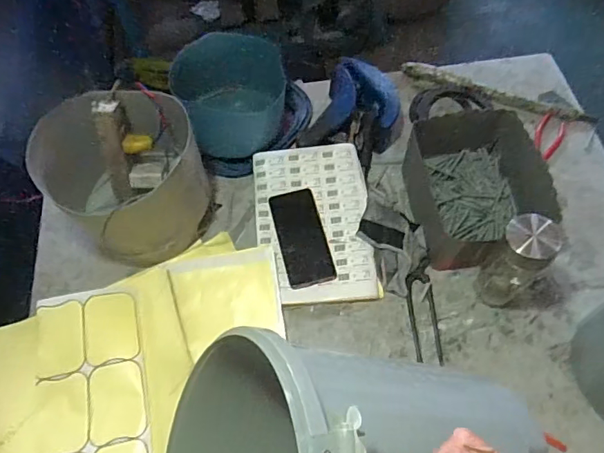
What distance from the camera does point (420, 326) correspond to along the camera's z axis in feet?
2.454

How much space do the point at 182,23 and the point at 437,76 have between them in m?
1.471

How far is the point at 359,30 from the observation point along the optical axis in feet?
5.785

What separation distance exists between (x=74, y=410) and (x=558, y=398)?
2.262 ft

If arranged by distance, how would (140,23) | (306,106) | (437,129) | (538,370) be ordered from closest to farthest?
1. (538,370)
2. (437,129)
3. (306,106)
4. (140,23)

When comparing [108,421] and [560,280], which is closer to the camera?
[108,421]

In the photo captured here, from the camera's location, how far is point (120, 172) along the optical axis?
769 millimetres

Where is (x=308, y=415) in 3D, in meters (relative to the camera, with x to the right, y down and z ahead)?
(0.004, 0.114, 0.287)

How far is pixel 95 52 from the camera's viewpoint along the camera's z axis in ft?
5.050

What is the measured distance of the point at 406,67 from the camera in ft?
3.387

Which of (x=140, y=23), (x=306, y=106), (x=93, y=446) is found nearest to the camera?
(x=93, y=446)

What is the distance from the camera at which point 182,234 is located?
777 millimetres

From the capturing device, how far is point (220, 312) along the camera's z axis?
74.5 centimetres

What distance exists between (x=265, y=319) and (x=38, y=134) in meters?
0.428

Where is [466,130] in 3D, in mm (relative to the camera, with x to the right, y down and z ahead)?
(290, -170, 843)

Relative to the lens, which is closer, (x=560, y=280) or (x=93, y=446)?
(x=93, y=446)

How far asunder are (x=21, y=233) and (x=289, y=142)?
598 millimetres

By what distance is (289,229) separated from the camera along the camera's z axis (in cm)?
80.5

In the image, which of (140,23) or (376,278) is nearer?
(376,278)

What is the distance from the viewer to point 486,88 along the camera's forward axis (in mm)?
975

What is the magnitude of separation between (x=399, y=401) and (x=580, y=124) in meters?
0.759

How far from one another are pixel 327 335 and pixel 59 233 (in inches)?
19.86

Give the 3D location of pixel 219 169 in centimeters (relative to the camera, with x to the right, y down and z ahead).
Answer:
(-15.7, -10.8, 90.5)
